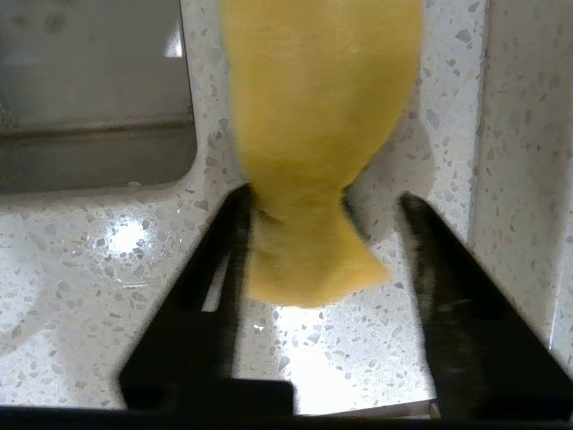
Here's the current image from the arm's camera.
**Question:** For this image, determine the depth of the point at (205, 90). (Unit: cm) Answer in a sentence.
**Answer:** From the lens, the point at (205, 90) is about 12 centimetres away.

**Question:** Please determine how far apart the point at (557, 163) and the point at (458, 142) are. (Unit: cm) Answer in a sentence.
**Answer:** The straight-line distance between the point at (557, 163) and the point at (458, 142) is 3 centimetres.

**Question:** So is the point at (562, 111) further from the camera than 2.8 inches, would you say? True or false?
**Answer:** True.

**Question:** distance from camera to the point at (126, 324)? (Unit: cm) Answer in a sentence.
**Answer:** Relative to the camera, the point at (126, 324) sits at a depth of 13 centimetres.

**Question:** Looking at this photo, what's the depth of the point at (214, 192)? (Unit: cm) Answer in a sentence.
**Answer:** Along the camera's viewing axis, the point at (214, 192) is 13 centimetres out.

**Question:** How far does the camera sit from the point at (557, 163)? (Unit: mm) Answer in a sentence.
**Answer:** In this image, the depth of the point at (557, 163) is roughly 103 millimetres.

